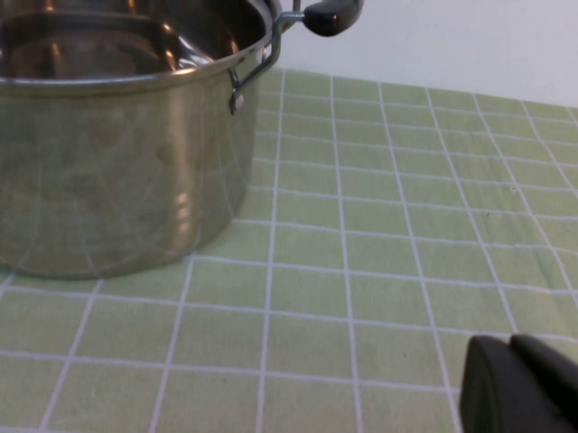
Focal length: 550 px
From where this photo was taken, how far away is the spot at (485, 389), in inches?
3.8 in

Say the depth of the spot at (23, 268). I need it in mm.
284 mm

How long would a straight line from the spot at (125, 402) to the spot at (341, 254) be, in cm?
14.7 cm

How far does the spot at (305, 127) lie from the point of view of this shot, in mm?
432 mm

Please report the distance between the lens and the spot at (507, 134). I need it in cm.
46.3 cm

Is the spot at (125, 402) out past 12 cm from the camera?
Yes

